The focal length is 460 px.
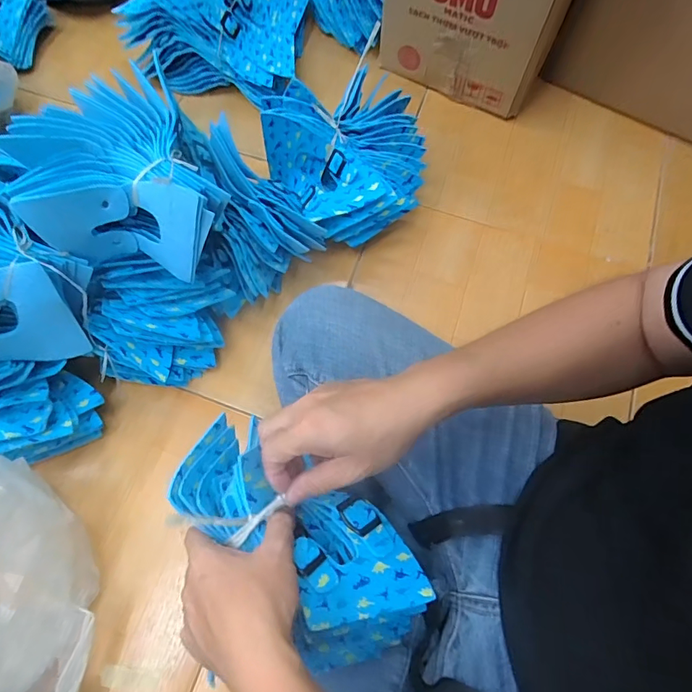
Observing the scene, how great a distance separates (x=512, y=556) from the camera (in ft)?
1.28

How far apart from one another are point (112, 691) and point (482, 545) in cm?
42.5

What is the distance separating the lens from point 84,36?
826 mm

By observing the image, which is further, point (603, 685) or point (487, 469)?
point (487, 469)

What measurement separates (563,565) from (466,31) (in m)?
0.71

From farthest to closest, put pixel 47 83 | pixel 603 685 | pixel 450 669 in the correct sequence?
pixel 47 83, pixel 450 669, pixel 603 685

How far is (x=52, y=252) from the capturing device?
452mm

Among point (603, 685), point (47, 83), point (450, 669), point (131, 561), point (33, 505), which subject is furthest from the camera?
point (47, 83)

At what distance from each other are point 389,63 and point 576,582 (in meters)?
0.82

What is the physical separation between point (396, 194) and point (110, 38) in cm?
68.3

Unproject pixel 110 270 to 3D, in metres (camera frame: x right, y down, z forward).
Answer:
(-0.278, -0.088, 0.519)

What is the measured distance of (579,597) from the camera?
0.32 metres

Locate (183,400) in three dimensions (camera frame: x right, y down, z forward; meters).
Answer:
(-0.219, 0.073, 0.599)

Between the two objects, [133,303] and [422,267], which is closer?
[133,303]

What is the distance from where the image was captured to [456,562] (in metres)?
0.42

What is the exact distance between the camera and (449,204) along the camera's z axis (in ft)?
2.41

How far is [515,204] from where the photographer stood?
2.437 ft

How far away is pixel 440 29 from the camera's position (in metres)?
0.70

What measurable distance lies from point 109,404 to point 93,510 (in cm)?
13.3

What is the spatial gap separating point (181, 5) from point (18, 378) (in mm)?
597

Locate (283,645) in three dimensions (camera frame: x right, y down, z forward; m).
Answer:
(-0.037, 0.174, 0.264)

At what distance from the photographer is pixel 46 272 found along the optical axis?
44.0cm
